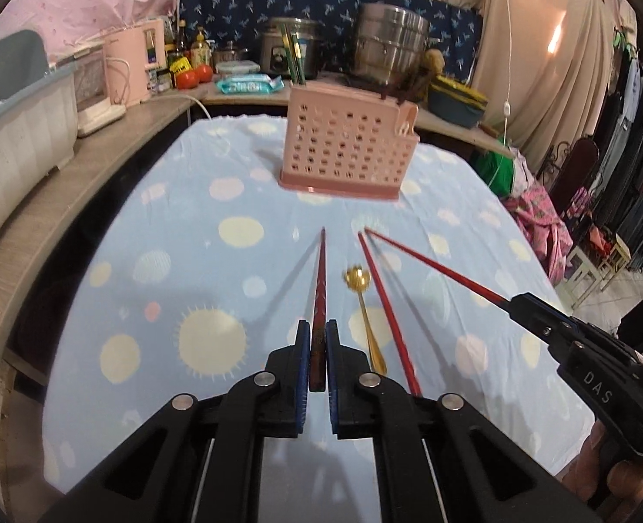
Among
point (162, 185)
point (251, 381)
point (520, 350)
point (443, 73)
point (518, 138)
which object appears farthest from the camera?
point (518, 138)

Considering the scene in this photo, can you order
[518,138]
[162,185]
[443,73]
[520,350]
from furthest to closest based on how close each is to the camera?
[518,138], [443,73], [162,185], [520,350]

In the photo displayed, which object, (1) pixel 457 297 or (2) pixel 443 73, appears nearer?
(1) pixel 457 297

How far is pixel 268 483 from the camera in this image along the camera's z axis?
141 millimetres

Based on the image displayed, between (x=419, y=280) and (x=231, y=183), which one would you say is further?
(x=231, y=183)

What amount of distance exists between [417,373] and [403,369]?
0.015 meters

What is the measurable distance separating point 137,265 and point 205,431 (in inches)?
9.93

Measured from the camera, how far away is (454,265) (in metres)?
0.318

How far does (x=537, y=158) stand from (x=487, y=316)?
1.350 metres

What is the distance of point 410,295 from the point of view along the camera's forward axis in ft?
0.911

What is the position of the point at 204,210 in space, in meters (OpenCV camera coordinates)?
(-0.148, -0.064, 0.311)

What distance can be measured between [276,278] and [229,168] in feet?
0.719

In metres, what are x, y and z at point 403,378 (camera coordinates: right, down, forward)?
(0.073, 0.103, 0.213)

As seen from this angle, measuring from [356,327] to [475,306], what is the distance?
0.156 metres

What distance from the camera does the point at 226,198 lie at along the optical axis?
33.1cm

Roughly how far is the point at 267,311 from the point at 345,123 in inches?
9.42

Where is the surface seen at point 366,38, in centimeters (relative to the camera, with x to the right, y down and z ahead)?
(15.8, -75.8, 67.1)

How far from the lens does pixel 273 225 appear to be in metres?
0.313

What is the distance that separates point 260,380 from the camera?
0.242 ft

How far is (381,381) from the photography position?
0.073m

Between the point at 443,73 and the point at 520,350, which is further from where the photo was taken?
the point at 443,73

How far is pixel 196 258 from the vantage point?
0.263m

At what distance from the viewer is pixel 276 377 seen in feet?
0.248
